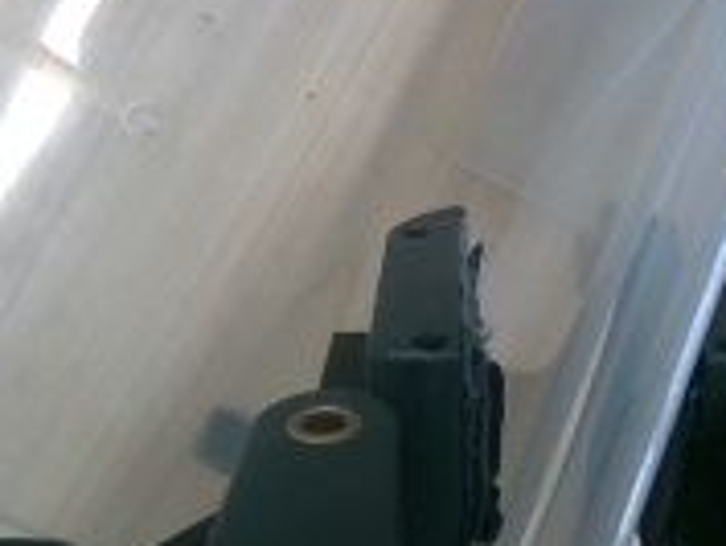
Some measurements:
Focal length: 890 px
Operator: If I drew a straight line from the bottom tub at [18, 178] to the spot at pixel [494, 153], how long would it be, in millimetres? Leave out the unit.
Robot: 87
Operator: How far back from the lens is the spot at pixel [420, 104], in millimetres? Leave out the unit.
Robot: 174
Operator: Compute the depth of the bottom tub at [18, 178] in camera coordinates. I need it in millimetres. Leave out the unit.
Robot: 167
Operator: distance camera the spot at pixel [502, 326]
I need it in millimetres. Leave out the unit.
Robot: 165
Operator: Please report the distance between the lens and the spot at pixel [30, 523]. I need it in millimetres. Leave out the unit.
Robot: 156
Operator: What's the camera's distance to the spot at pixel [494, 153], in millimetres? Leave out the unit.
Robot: 172
